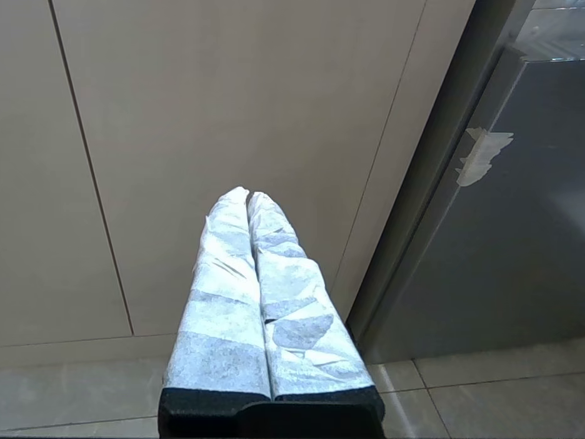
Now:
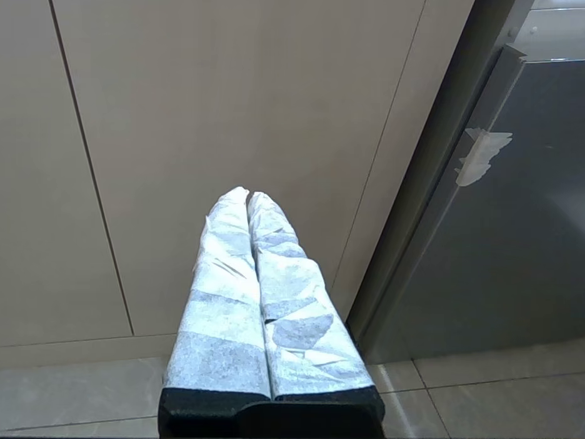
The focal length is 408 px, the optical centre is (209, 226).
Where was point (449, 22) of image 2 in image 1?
[450, 21]
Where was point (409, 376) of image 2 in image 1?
[409, 375]
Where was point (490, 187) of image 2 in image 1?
[491, 187]
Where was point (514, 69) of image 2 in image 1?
[515, 69]
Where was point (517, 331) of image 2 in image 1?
[518, 331]
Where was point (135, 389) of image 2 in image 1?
[135, 389]
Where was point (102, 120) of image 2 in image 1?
[102, 120]
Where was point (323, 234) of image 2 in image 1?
[323, 234]
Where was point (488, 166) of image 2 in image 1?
[489, 166]
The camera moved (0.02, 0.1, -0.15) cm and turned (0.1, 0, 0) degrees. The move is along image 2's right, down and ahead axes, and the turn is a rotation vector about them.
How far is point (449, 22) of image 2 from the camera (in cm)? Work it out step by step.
Match in image 1: (450, 21)
Lens distortion: small
With the camera's turn undone = (450, 21) rotated by (-0.1, 0, 0) degrees = (450, 22)
Shift in x = 450 − 449 = 1 px, too small to triangulate
Depth ≈ 53.9 cm
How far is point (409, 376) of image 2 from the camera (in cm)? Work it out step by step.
Match in image 1: (409, 375)
Lens distortion: small
With the camera's turn undone = (409, 375) rotated by (-0.1, 0, 0) degrees = (409, 376)
Shift in x = 409 − 409 = 0 px, too small to triangulate
Depth ≈ 104.1 cm
